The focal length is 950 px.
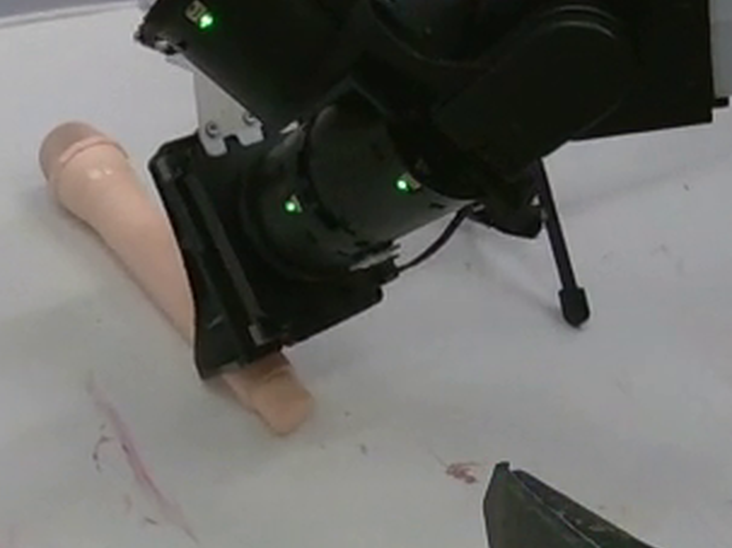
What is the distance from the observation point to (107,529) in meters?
0.411

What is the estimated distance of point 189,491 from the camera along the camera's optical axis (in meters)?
0.435

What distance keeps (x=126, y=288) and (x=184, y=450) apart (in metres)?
0.116

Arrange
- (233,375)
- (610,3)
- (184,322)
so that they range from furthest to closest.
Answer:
1. (184,322)
2. (233,375)
3. (610,3)

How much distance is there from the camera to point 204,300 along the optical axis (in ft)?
1.419

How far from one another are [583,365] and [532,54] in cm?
29.7

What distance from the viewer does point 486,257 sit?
0.593 m

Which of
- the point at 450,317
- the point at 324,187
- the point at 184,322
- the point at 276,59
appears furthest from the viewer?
the point at 450,317

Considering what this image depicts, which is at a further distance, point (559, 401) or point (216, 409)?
point (559, 401)

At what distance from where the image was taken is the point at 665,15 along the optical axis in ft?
0.899

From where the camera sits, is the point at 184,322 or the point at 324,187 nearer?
the point at 324,187

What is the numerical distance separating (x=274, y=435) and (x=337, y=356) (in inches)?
2.64

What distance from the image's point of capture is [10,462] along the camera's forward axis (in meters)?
0.428

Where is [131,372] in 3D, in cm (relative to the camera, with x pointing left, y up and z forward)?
(12.2, -5.2, 48.1)

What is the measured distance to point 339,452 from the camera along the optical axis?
46.6 cm

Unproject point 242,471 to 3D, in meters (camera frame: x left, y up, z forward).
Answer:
(0.060, -0.096, 0.447)

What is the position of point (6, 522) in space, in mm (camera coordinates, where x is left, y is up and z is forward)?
(163, -112, 404)

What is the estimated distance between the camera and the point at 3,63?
26.11 inches

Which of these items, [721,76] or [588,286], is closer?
[721,76]

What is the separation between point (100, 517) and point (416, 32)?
0.257 meters

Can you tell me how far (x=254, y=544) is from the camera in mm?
420

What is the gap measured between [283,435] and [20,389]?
0.136 metres

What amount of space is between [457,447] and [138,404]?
16.3 centimetres
